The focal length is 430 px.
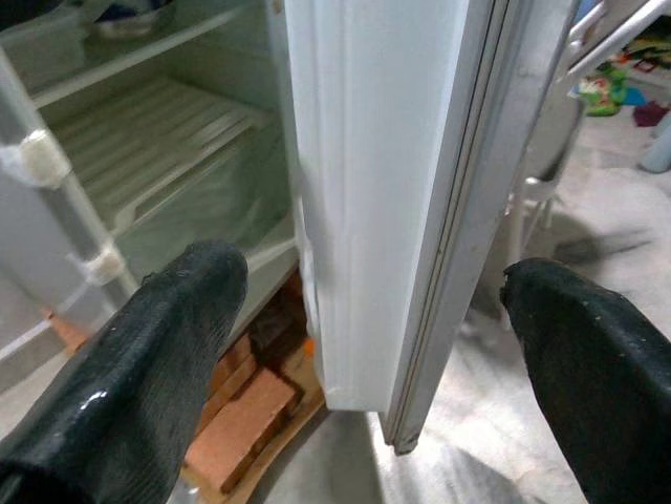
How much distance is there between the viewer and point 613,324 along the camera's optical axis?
0.068 meters

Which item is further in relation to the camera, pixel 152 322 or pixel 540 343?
pixel 540 343

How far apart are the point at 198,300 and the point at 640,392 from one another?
7.2 cm

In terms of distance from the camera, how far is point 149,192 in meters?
0.531

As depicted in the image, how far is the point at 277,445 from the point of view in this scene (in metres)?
0.752

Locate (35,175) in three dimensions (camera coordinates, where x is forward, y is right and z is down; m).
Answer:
(0.298, -0.212, -0.051)

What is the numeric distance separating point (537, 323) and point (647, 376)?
0.092 feet

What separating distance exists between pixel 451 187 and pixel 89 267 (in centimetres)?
31.5

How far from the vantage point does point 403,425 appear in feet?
1.927

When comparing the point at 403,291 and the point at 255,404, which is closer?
the point at 403,291

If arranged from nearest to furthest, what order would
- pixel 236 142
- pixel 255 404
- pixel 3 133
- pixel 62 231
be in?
pixel 3 133
pixel 62 231
pixel 236 142
pixel 255 404

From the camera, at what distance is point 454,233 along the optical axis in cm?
31.2

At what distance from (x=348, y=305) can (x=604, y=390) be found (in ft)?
1.178

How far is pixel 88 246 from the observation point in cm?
35.7

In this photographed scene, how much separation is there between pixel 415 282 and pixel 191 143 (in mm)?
410

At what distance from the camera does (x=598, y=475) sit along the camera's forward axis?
71 mm

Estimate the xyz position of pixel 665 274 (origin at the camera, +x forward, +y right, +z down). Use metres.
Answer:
(1.069, 0.845, 0.067)

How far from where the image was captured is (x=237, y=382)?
0.785 m

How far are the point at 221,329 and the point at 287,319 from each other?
33.92 inches

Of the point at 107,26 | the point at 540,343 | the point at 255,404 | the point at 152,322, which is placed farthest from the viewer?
the point at 255,404

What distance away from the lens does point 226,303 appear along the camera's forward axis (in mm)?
90

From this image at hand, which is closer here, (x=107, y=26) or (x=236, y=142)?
(x=107, y=26)

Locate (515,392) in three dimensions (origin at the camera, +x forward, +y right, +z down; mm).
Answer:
(861, 371, 294)
